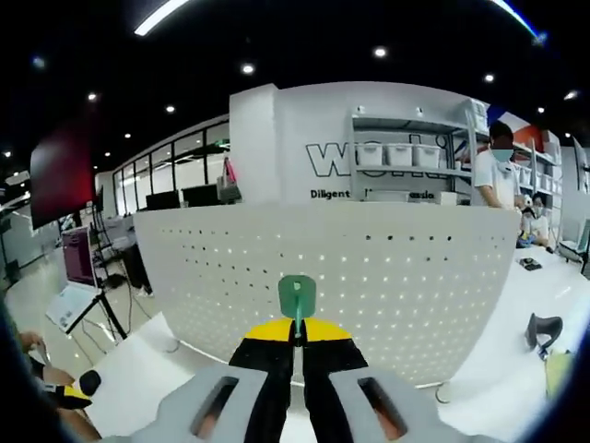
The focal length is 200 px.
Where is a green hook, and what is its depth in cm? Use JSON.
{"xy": [298, 296], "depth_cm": 12.0}
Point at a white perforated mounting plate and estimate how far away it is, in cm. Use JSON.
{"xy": [370, 277], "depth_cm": 21.5}
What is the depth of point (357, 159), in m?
1.899
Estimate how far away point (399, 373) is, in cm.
24.4
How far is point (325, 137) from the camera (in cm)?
239.3
